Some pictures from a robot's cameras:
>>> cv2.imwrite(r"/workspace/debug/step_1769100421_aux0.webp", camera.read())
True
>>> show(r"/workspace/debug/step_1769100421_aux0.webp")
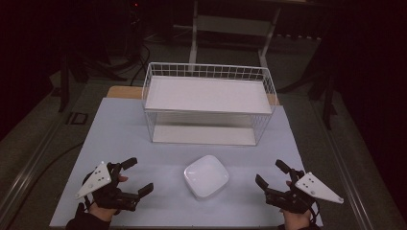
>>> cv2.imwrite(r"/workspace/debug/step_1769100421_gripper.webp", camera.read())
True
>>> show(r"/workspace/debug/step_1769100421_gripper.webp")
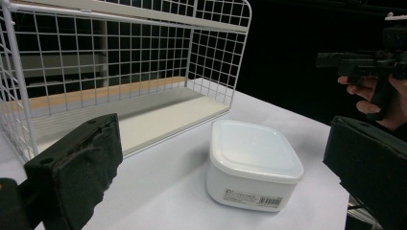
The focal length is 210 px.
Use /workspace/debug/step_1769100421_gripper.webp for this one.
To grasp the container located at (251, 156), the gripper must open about 4.1 in.
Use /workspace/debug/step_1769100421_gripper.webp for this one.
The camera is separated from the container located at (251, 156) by 9.7 in.
